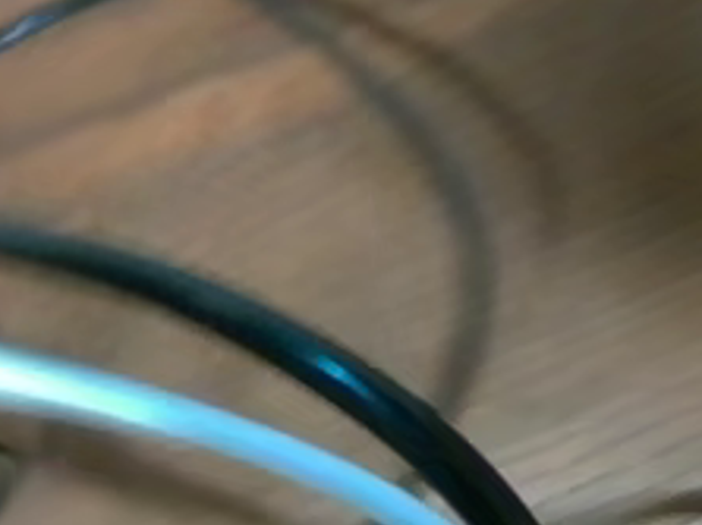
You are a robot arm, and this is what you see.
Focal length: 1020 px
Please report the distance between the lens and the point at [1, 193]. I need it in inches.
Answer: 11 inches
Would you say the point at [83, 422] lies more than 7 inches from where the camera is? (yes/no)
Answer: Yes
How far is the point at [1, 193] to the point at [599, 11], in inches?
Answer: 6 inches
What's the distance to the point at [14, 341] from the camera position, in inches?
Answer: 11 inches
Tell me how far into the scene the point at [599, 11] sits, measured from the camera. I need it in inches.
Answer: 9 inches
